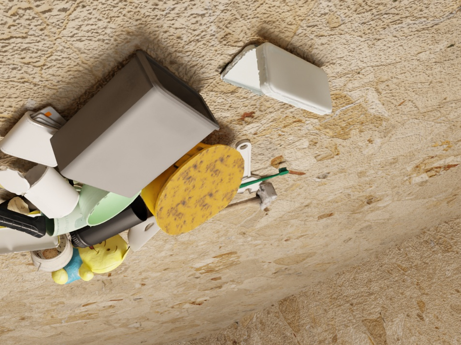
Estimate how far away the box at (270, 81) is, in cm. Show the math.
Opposite edges: (224, 68), (332, 110)
Real size across the view ≈ 21.2 cm
Apparent size = √((332 - 224)² + (110 - 68)²) = 116 px
Focal length ≈ 450 px
Distance from the camera = focal length × real size / apparent size = 450 × 21.2 / 116 = 82.2 cm
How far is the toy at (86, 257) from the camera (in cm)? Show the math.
Opposite edges: (51, 273), (129, 249)
Real size across the view ≈ 21.6 cm
Apparent size = √((129 - 51)² + (273 - 249)²) = 82 px
Distance from the camera = focal length × real size / apparent size = 450 × 21.6 / 82 = 118.5 cm
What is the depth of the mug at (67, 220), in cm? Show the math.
Opposite edges: (75, 185), (75, 230)
Real size across the view ≈ 10.1 cm
Apparent size = 230 - 185 = 45 px
Distance from the camera = focal length × real size / apparent size = 450 × 10.1 / 45 = 101.0 cm
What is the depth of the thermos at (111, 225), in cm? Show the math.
Opposite edges: (73, 245), (146, 205)
Real size across the view ≈ 20.2 cm
Apparent size = √((146 - 73)² + (245 - 205)²) = 83 px
Distance from the camera = focal length × real size / apparent size = 450 × 20.2 / 83 = 109.5 cm
